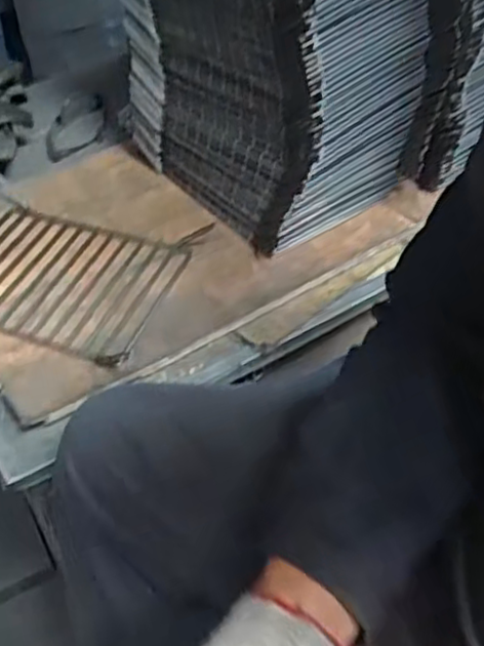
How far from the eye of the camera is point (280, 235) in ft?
2.62

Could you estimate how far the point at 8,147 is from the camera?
922 mm

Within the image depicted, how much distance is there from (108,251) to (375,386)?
462mm

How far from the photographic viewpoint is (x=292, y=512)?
0.41 meters

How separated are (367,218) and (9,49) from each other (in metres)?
1.69

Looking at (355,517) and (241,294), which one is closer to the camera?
(355,517)

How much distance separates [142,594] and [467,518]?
29.1cm

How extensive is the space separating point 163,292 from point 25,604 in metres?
0.53

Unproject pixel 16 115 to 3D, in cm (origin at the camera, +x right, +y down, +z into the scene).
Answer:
(-29.9, -27.6, 92.3)

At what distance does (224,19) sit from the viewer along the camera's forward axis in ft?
2.37

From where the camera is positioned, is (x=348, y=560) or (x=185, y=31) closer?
(x=348, y=560)

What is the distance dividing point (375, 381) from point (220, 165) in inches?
17.79

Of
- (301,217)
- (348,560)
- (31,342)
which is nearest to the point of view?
(348,560)

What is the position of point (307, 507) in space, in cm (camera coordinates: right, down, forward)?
(3.6, 10.5, 41.2)

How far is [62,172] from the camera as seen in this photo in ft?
3.10

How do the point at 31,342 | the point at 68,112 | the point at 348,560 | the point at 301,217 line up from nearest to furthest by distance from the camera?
1. the point at 348,560
2. the point at 31,342
3. the point at 301,217
4. the point at 68,112

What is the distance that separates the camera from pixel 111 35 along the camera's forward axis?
1.79 meters

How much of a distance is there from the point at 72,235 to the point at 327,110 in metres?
0.33

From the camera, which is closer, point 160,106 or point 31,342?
point 31,342

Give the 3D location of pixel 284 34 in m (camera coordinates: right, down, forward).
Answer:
(0.038, -0.264, 0.657)

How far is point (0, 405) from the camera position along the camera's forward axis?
66.8 centimetres

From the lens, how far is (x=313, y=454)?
0.44m

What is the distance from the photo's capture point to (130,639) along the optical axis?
0.64 metres
